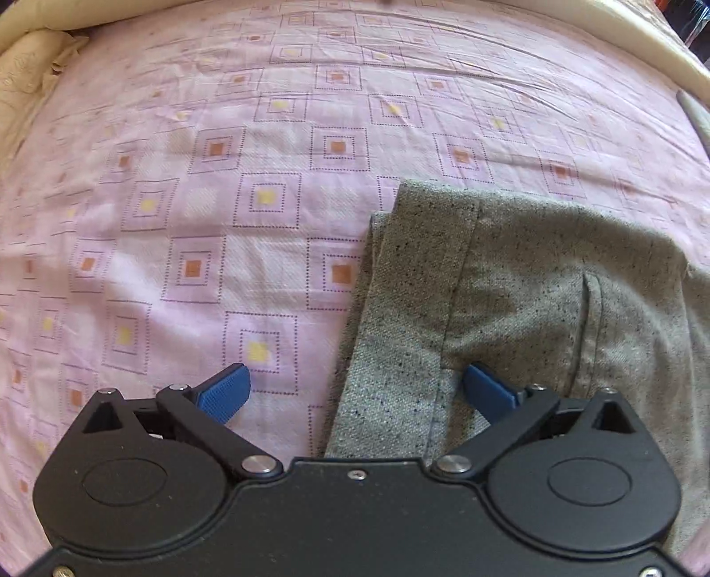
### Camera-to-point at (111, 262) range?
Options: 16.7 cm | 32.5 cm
16.7 cm

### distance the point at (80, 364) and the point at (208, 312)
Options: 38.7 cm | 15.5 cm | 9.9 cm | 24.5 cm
9.9 cm

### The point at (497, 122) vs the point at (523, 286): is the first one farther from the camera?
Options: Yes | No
Yes

